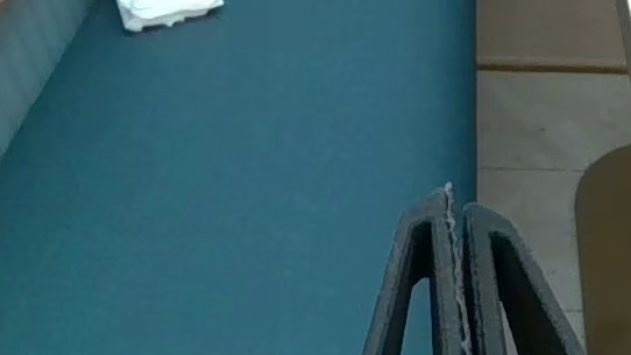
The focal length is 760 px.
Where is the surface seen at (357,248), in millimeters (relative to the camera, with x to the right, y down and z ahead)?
(42, 68, 732)

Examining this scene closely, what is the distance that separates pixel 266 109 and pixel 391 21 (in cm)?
23.0

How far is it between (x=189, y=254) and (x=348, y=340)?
191mm

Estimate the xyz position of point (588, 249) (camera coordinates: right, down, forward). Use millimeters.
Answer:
(477, 123, 1278)

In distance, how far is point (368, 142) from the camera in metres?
0.840

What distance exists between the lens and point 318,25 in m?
1.019

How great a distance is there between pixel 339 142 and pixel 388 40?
202mm

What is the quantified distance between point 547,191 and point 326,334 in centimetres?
86.4

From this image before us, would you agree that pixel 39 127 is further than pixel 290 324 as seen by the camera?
Yes

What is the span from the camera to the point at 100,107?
0.938 metres

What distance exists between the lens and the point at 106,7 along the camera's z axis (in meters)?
1.100

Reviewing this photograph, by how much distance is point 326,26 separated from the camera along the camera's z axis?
1.017 metres

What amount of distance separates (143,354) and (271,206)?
0.200 meters

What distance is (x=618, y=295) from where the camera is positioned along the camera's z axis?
120.1 cm

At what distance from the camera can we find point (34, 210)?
826mm

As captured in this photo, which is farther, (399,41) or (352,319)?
(399,41)

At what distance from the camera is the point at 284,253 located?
2.419 feet

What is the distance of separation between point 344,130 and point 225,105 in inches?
5.96

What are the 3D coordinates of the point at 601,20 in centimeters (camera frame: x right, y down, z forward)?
(60.8, -33.5, 158.7)

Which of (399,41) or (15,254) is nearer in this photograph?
(15,254)

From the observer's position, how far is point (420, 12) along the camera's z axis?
1021 mm
